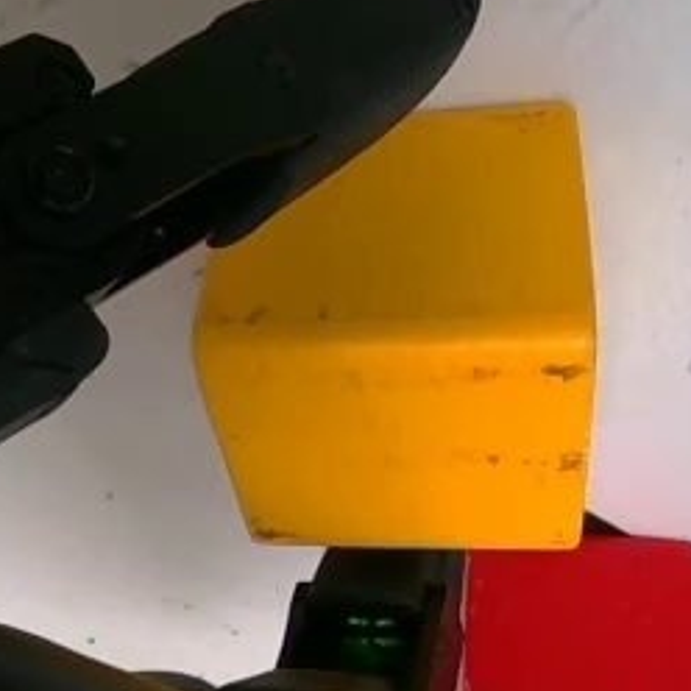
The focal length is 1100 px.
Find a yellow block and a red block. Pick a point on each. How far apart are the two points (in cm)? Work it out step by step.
Yellow block: pixel (394, 346), depth ≈ 13.2 cm
Red block: pixel (592, 667), depth ≈ 21.3 cm
Difference in the image plane ≈ 7.7 cm
Depth difference = 21.3 − 13.2 = 8.1 cm
Straight-line distance = √(difference in the image plane² + depth difference²) = √(7.7² + 8.1²) = 11.2 cm
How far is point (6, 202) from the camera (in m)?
0.083
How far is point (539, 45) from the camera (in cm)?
14.8
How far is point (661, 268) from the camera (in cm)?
17.5
